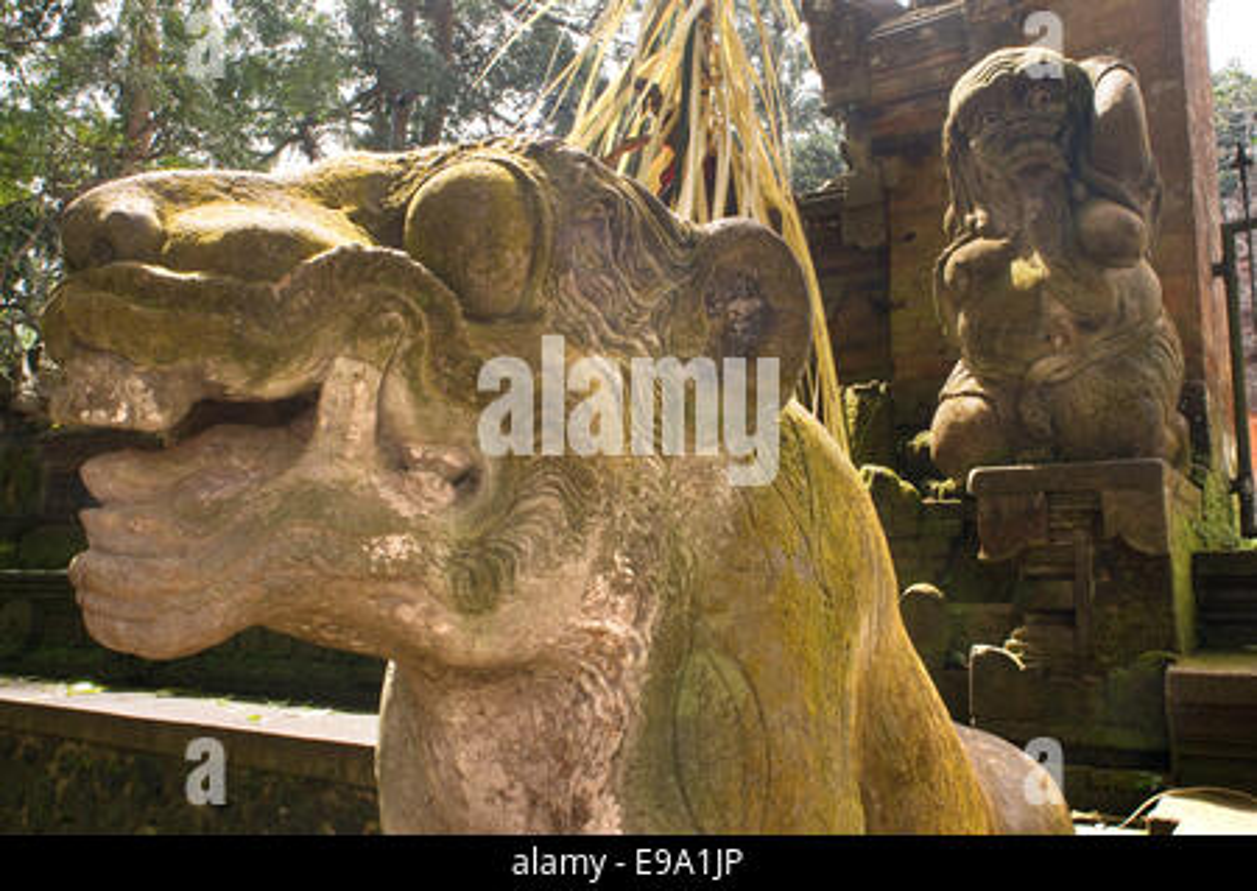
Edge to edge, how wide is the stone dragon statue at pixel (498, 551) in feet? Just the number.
1.7
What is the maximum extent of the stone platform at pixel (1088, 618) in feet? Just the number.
2.8
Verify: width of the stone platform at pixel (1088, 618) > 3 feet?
Nope.
